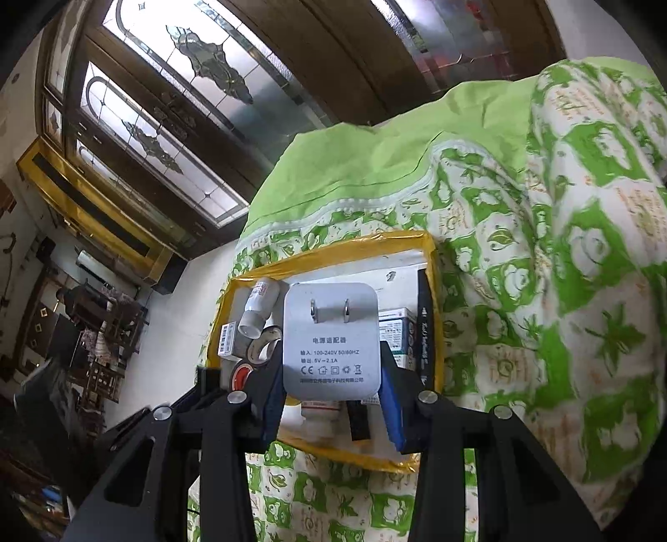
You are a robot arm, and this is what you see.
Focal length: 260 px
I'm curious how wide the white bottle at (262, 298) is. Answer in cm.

3.4

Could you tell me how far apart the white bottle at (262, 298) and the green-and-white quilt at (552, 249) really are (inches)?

12.1

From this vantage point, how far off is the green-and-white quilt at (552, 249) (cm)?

13.8

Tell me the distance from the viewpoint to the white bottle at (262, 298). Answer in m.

0.308

